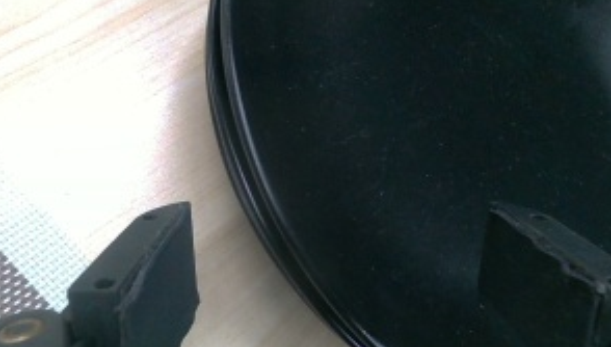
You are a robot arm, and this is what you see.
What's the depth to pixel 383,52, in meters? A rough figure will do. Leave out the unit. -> 0.17
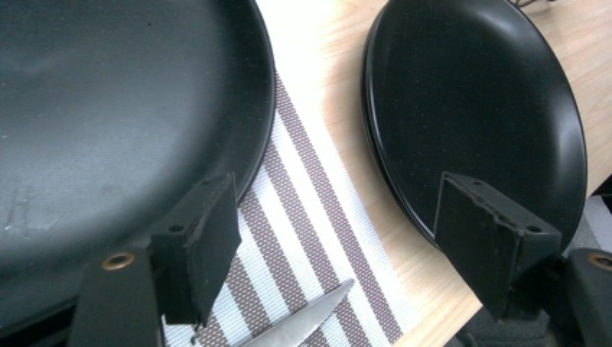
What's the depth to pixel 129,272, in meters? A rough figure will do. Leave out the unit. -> 0.06
